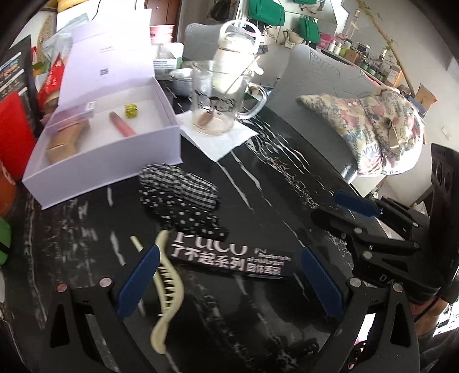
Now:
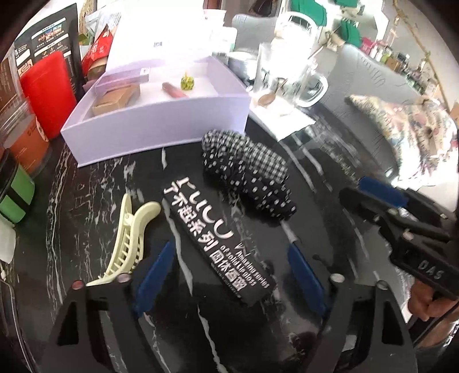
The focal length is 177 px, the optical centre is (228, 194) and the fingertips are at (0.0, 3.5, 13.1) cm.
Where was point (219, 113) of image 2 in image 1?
[154, 147]
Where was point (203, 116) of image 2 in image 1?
[141, 151]
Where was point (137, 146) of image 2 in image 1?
[87, 187]
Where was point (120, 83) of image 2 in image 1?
[69, 121]
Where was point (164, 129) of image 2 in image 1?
[108, 168]
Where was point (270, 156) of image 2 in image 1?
[200, 184]
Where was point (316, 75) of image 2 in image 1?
[255, 86]
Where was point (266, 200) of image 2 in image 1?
[195, 230]
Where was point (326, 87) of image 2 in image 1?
[266, 96]
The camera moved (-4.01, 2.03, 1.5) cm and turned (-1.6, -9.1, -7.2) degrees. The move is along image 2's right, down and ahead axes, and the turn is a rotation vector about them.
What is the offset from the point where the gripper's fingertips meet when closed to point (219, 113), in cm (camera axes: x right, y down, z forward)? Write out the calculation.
Same point in image 1: (154, 147)
Lens distortion: too large to triangulate
Depth: about 17.7 cm
Right of the camera: about -1.0 cm
Down from the camera: about -8.7 cm
Offset = (right, down, depth) - fingertips = (-1.0, -8.7, 17.7) - (0.0, 3.5, 13.1) = (-1.0, -12.2, 4.6) cm
Between the fingers? no
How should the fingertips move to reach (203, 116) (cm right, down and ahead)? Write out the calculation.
Same point in image 1: (141, 151)
Lens distortion: too large to triangulate
Depth: about 17.4 cm
Right of the camera: about -2.7 cm
Down from the camera: about -8.4 cm
Offset = (right, down, depth) - fingertips = (-2.7, -8.4, 17.4) - (0.0, 3.5, 13.1) = (-2.7, -11.9, 4.3) cm
Between the fingers? no
